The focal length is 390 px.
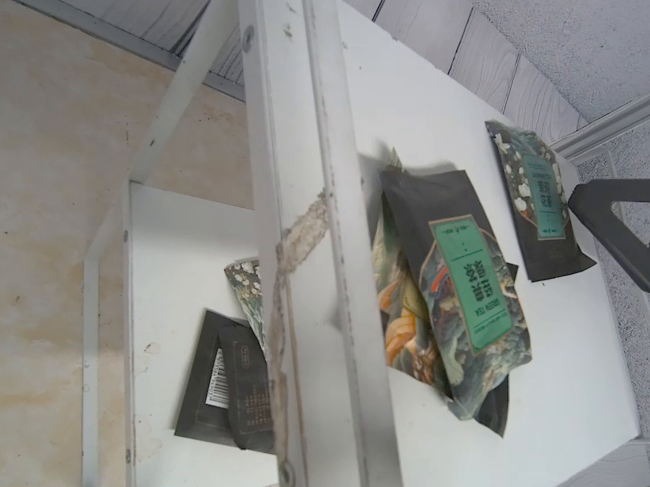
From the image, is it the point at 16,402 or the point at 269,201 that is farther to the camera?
the point at 16,402

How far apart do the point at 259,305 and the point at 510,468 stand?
18.8 cm

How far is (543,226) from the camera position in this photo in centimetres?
22.2

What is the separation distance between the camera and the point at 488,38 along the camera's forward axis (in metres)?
0.586

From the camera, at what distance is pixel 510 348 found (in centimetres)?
15.4

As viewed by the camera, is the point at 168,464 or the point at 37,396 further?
the point at 37,396

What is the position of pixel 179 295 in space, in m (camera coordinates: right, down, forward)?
(-0.096, 0.034, 0.263)

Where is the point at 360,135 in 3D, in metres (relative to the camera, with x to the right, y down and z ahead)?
(0.014, -0.035, 0.150)

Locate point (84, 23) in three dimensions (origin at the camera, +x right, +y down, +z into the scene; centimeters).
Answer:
(-25.2, -21.2, 45.6)

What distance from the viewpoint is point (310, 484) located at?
0.308ft

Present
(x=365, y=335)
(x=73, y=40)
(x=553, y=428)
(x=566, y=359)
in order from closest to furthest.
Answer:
1. (x=365, y=335)
2. (x=553, y=428)
3. (x=566, y=359)
4. (x=73, y=40)

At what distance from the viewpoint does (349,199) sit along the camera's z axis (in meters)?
0.099

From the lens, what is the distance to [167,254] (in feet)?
0.879

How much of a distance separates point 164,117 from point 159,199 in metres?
0.068

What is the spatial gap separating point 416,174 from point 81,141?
38.7cm

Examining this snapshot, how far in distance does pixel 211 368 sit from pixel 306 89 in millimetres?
185

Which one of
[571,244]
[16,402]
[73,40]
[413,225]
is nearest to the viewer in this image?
[413,225]

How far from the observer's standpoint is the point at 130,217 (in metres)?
0.263

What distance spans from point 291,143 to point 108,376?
33.5 cm

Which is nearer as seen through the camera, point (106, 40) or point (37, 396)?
point (37, 396)

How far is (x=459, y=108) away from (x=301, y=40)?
0.100 m

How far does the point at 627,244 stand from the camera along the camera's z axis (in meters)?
0.181

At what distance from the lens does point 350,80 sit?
15.7cm
